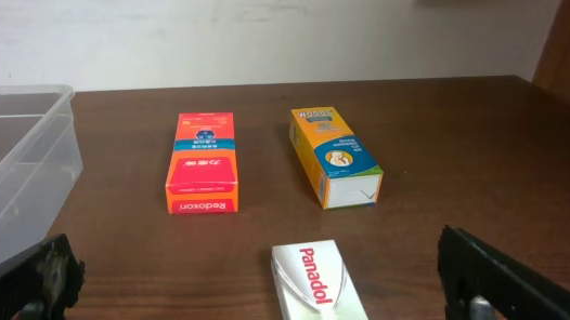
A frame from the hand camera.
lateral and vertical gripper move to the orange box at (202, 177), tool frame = 0.04 m to the left, 0.12 m down
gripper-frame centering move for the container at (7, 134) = 0.27 m to the left, 0.10 m down
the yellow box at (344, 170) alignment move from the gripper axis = 0.10 m to the right, 0.11 m down
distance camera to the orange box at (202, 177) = 0.34 m
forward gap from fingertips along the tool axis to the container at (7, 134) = 0.28 m
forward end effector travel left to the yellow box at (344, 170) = 0.22 m
